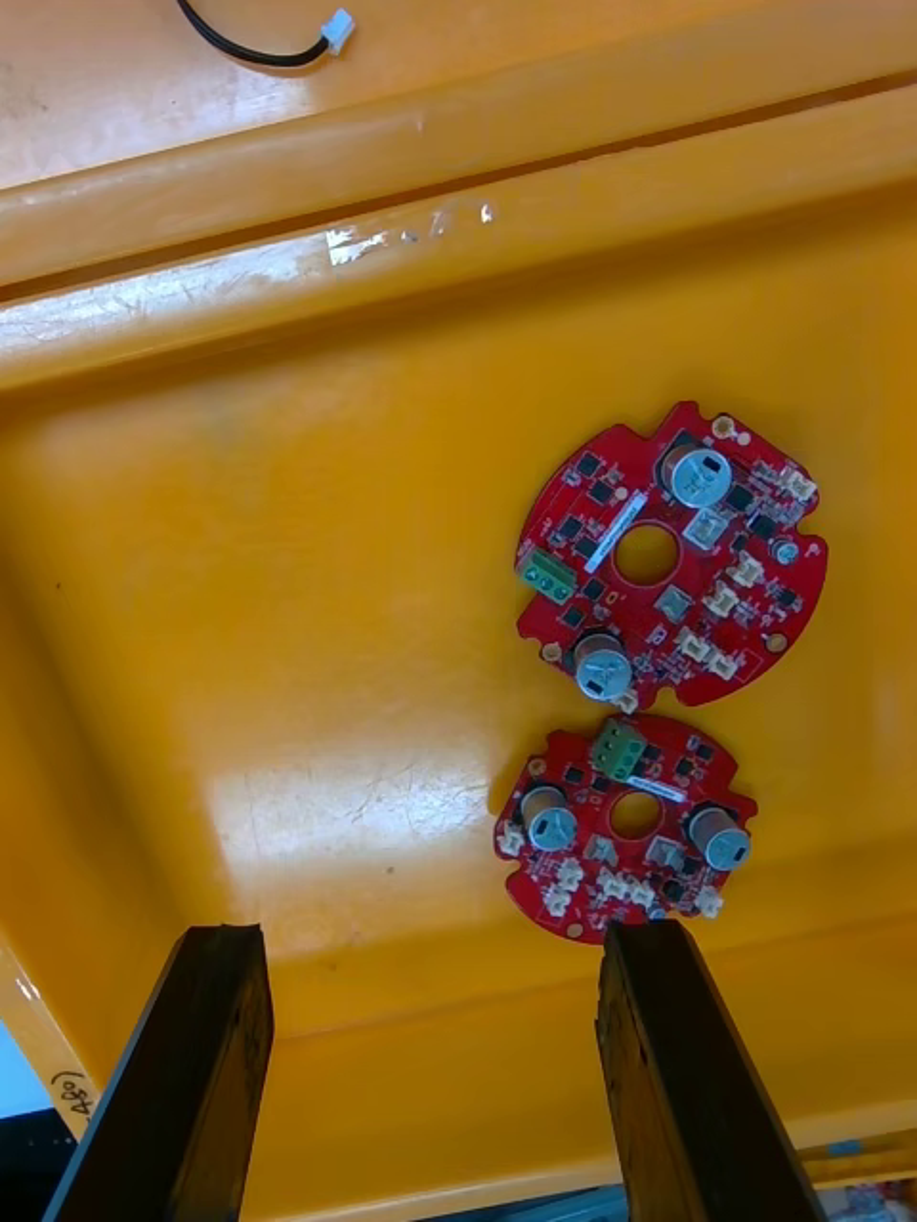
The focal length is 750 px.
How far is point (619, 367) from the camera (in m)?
0.212
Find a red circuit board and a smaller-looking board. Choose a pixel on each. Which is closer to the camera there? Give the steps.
Red circuit board: at (749, 613), depth ≈ 22.8 cm
Smaller-looking board: at (577, 842), depth ≈ 26.5 cm
Depths: 22.8 < 26.5
Answer: red circuit board
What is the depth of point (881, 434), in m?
0.223
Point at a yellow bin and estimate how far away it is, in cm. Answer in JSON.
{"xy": [272, 443], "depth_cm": 21.5}
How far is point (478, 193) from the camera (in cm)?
13.7
